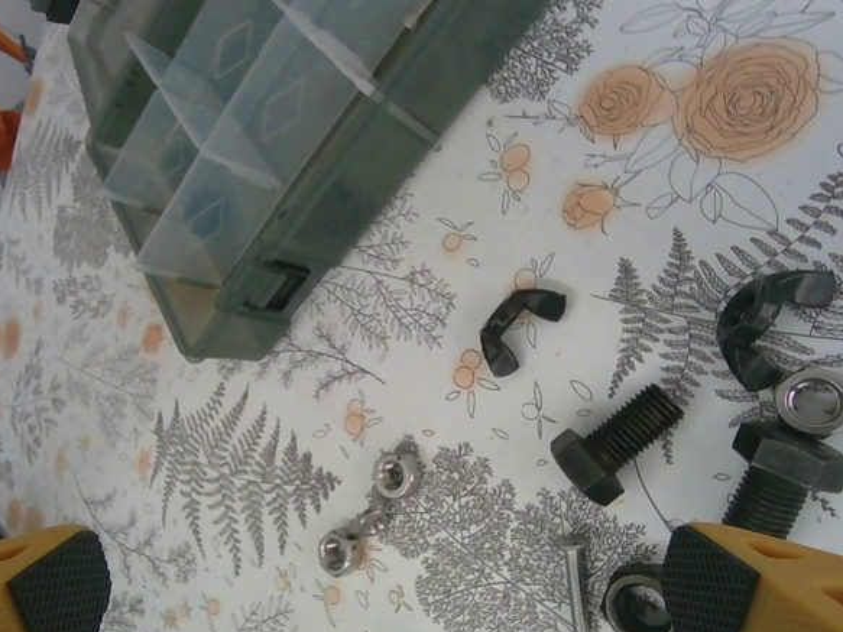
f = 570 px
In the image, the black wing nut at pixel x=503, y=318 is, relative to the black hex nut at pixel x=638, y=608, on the left.
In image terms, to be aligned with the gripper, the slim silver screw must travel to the left.
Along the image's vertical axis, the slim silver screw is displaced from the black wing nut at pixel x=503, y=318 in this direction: down.
